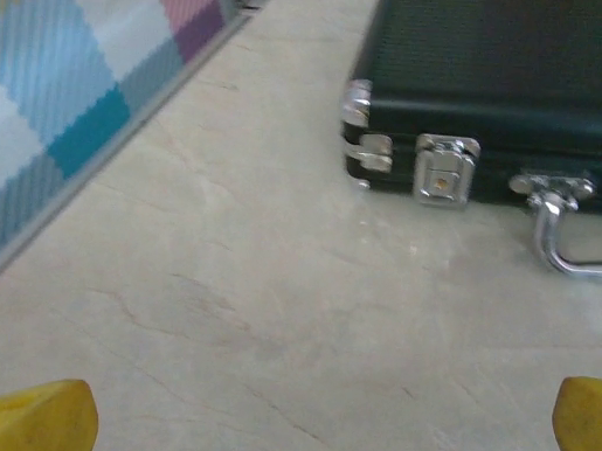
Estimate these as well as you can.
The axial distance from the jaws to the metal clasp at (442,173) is 14 centimeters.
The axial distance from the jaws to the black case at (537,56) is 16 centimeters.
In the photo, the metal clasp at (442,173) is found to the right of the gripper.
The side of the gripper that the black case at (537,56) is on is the right.
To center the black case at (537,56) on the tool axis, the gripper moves 10 centimeters to the right and 5 centimeters up.
